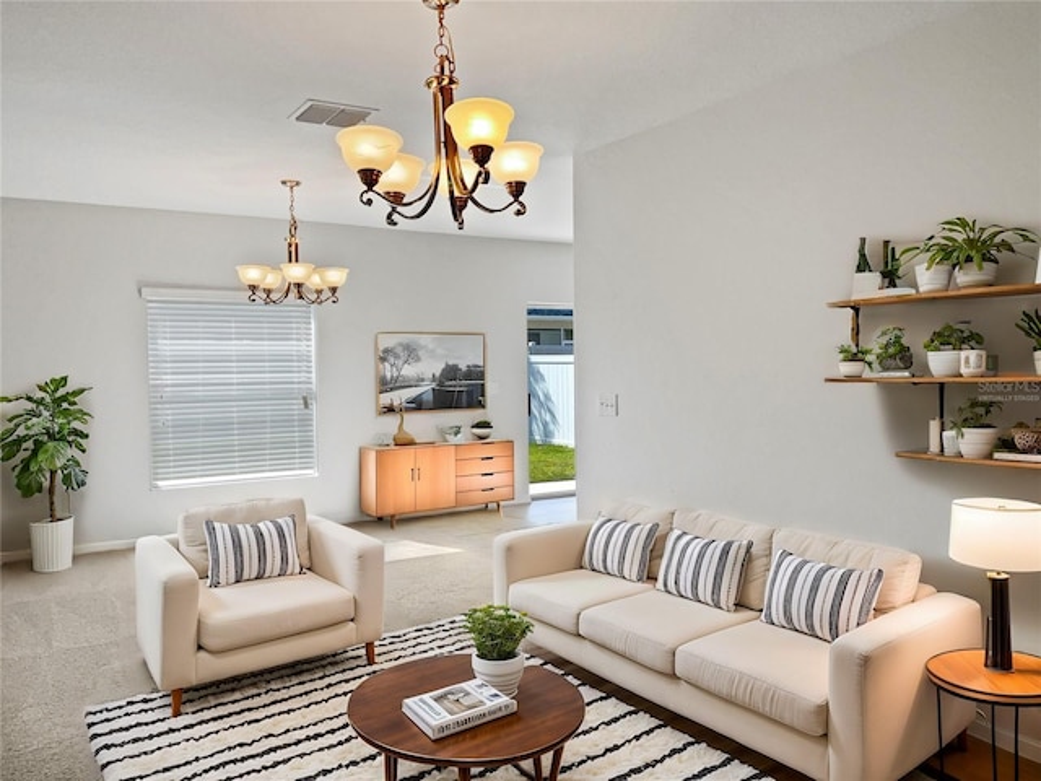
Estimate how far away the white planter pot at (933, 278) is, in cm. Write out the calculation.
Edges: (914, 273), (952, 273)
Real size: about 13.5 cm
Size in the image = 952 - 914 = 38 px
Focal length: about 780 px
Distance from the camera = focal length * real size / size in the image = 780 * 13.5 / 38 = 277.1 cm
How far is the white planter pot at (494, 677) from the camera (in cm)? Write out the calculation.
Edges: (471, 664), (525, 664)
Real size: about 17.8 cm
Size in the image = 525 - 471 = 54 px
Distance from the camera = focal length * real size / size in the image = 780 * 17.8 / 54 = 257.1 cm
